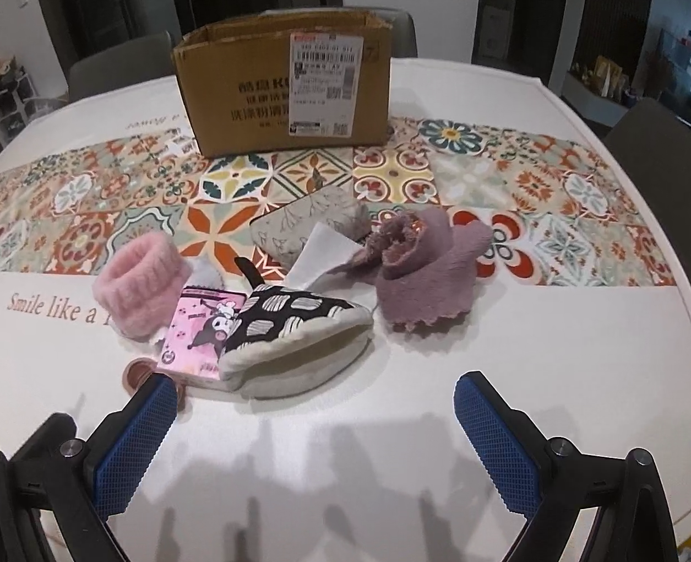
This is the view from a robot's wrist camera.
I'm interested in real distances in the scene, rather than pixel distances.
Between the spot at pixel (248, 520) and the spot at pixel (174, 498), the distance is 5.4 cm.
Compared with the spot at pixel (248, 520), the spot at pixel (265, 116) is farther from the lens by 16.8 cm.
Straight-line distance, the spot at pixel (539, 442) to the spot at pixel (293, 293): 18.0 cm.
